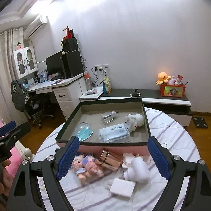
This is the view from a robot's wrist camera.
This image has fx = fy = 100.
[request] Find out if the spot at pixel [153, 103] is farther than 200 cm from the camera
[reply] No
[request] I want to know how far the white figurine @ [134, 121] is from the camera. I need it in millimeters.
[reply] 300 mm
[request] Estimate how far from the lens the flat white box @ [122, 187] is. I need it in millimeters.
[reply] 158 mm
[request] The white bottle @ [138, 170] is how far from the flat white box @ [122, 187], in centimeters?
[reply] 5.2 cm
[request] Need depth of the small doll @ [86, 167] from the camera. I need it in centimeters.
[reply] 19.8 cm
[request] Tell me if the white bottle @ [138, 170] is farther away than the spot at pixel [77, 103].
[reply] No
